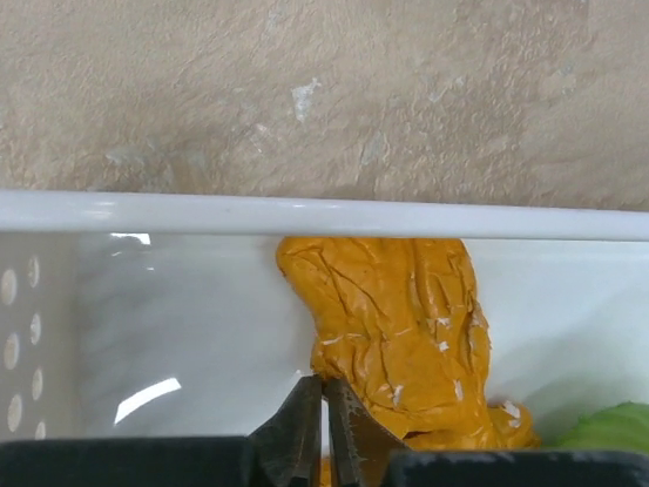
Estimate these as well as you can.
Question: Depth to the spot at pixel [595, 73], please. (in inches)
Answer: 7.3 in

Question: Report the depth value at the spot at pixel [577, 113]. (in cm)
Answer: 18.5 cm

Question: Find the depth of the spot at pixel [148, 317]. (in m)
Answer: 0.153 m

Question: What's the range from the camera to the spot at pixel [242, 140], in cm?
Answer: 15.6 cm

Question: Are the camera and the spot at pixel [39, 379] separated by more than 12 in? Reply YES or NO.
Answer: NO

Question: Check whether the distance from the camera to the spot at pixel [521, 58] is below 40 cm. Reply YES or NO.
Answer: YES

